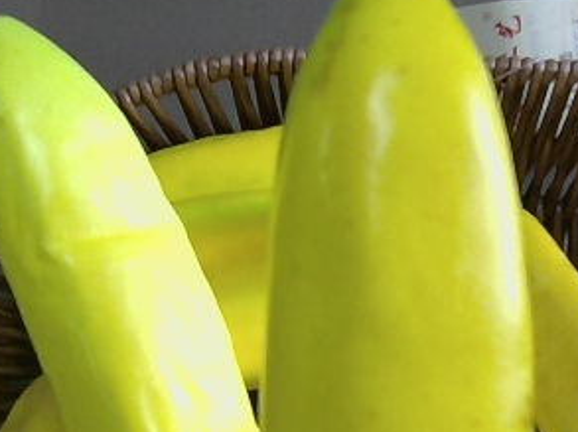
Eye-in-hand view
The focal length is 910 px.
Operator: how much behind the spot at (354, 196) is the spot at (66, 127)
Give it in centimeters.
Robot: 9 centimetres
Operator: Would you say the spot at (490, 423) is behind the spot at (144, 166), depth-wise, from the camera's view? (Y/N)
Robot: N
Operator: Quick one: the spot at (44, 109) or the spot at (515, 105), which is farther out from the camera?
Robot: the spot at (515, 105)
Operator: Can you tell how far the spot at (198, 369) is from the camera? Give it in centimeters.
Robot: 18 centimetres
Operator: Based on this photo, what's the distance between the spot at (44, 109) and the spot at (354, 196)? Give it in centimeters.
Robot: 11 centimetres
